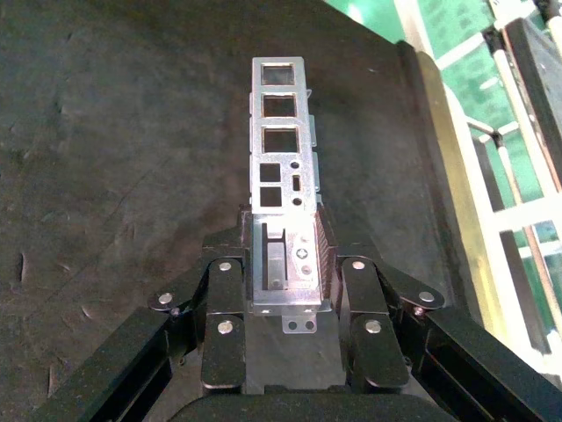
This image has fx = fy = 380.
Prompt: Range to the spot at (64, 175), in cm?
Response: around 15.5 cm

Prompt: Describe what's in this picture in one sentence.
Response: A black two-finger gripper holds a long silver metal part with cutouts above a dark, scuffed surface, with a pale frame and a green floor off to the right.

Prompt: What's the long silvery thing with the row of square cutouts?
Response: It's a stamped sheet-metal bracket or panel with rectangular openings.

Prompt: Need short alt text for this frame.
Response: Gripper holding a slotted metal part

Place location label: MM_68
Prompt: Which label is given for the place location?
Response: MM_68

